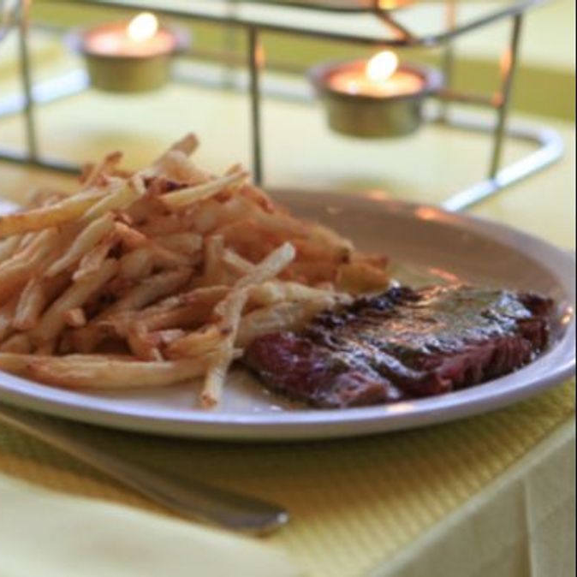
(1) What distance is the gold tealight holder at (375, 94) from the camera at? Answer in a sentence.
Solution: It's about 124.0 cm away.
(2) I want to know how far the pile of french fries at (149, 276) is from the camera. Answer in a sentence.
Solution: It's 96.4 cm away.
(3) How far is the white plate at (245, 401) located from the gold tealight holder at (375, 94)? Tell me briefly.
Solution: Around 35.3 cm, point to point.
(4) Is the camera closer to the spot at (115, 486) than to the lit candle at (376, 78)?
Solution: yep
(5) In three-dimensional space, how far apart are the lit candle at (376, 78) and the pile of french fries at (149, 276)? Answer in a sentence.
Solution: That's roughly 33.8 cm.
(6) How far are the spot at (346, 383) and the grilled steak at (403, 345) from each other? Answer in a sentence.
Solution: It's about 3.3 cm.
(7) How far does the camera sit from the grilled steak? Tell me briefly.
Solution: Estimated at 92.2 cm.
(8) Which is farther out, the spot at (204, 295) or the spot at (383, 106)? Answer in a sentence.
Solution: The spot at (383, 106) is farther.
